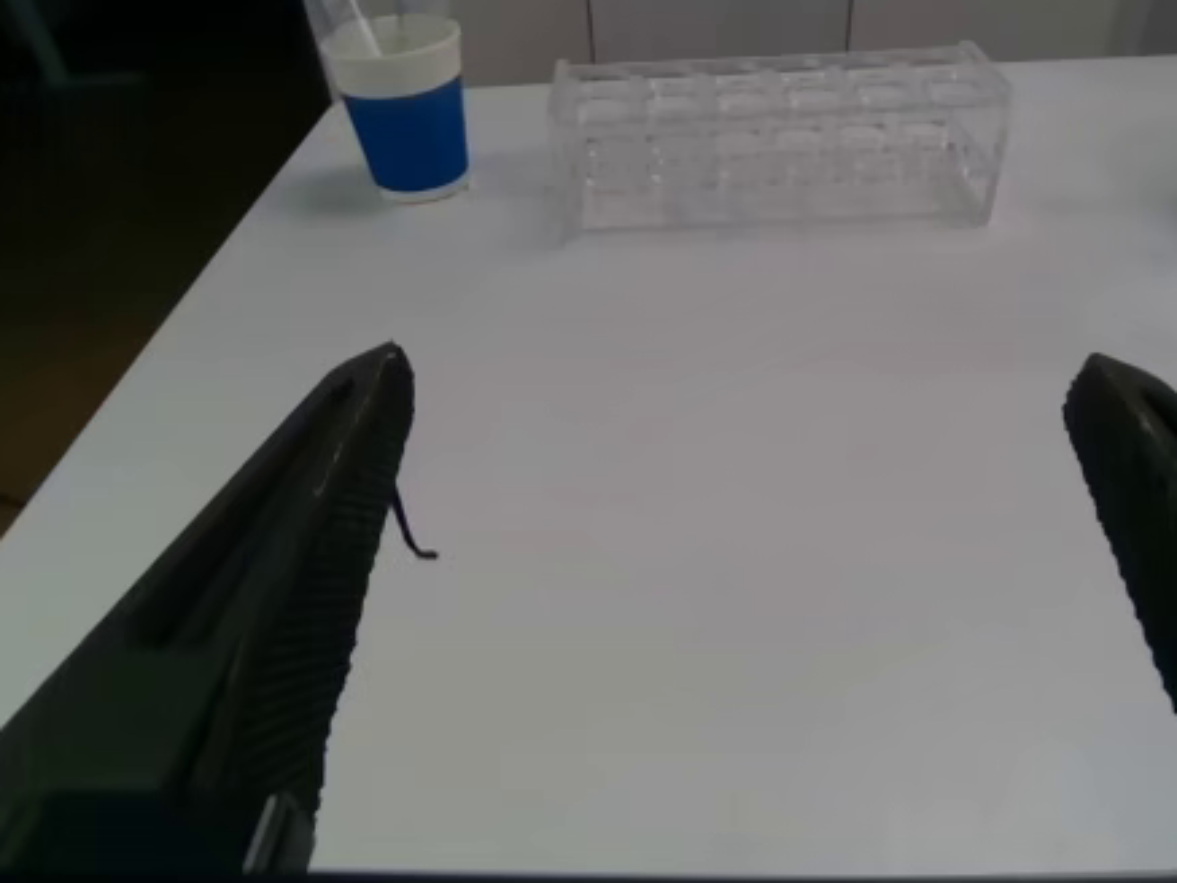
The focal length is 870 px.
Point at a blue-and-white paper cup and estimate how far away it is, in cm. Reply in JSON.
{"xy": [399, 87], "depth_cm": 48.1}
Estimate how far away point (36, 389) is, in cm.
172.3
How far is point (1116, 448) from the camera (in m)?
0.104
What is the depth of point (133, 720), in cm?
6.5
